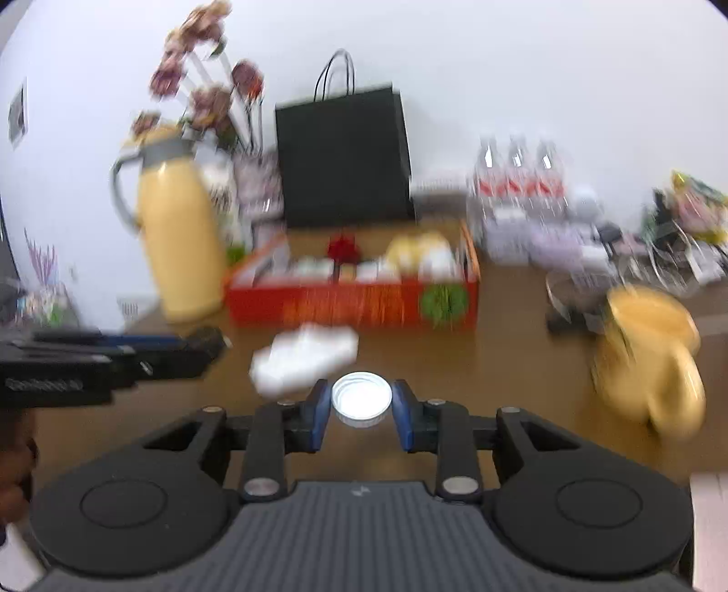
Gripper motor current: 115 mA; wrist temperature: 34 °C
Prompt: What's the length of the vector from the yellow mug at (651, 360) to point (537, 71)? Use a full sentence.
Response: distance from the yellow mug at (651, 360) to point (537, 71) is roughly 59.5 centimetres

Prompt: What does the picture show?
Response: A black gripper faces a brown table holding a yellow jug, a black bag, a red open box, a yellow mug, clear bottles and other clutter.

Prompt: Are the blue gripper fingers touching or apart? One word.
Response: Apart

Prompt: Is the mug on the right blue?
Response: No, the mug on the right is yellow.

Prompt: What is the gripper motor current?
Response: 115 mA

